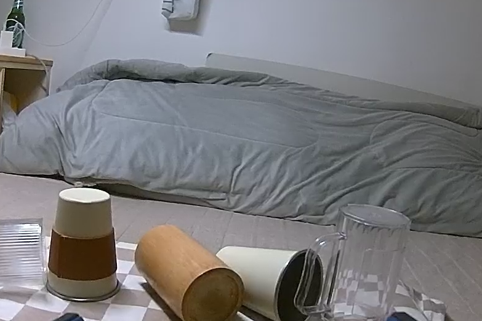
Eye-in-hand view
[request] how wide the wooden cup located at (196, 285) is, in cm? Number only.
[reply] 6.5
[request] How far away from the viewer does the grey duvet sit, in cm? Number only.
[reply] 121.6
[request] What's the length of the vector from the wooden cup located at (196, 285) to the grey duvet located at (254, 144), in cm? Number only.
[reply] 84.7
